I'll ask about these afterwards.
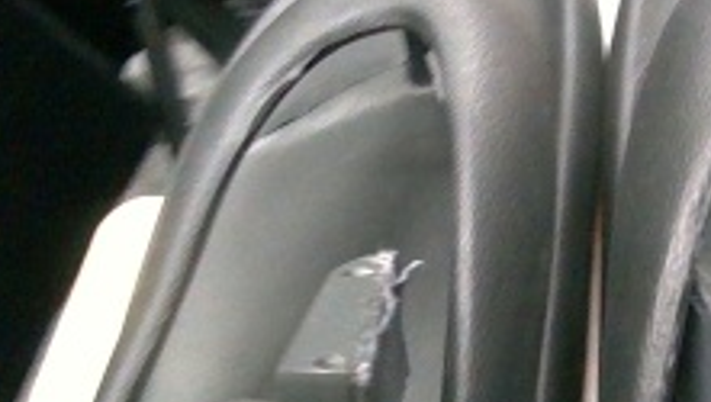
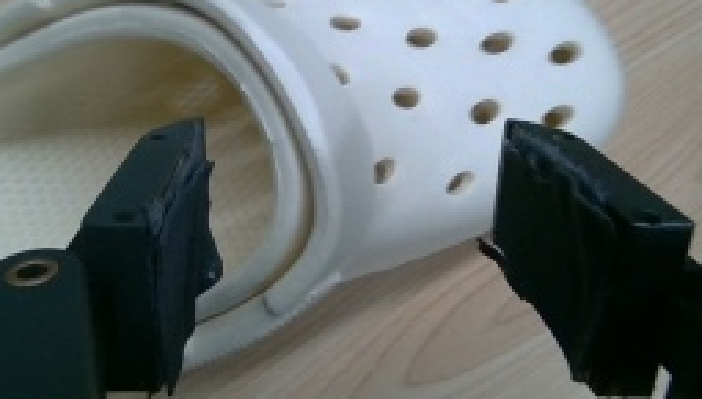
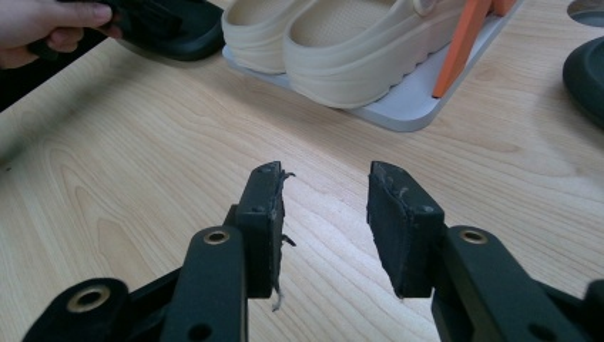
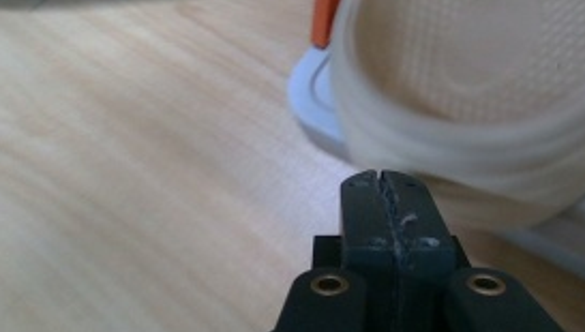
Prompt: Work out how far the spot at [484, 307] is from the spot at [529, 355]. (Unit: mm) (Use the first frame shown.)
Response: 11 mm

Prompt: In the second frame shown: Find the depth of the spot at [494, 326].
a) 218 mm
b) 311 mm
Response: a

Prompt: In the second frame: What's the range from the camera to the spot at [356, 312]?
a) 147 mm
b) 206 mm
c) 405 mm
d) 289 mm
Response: b

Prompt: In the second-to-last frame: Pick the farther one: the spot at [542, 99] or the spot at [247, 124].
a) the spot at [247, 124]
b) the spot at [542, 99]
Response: a

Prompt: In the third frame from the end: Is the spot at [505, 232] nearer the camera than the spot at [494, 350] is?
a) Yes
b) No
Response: a

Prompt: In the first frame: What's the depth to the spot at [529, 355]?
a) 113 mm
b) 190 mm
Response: a

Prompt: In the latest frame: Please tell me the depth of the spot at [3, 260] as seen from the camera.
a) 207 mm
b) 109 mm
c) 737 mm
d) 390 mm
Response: a

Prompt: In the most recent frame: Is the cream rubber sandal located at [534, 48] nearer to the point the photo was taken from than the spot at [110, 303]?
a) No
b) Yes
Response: b

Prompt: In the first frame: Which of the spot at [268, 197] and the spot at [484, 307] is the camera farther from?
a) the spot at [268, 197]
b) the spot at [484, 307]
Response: a

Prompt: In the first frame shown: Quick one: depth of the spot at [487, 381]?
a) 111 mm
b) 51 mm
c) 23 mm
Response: a

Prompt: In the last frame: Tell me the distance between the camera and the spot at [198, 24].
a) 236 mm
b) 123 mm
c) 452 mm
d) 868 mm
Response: a

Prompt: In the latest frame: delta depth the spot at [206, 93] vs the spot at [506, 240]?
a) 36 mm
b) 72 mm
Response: b

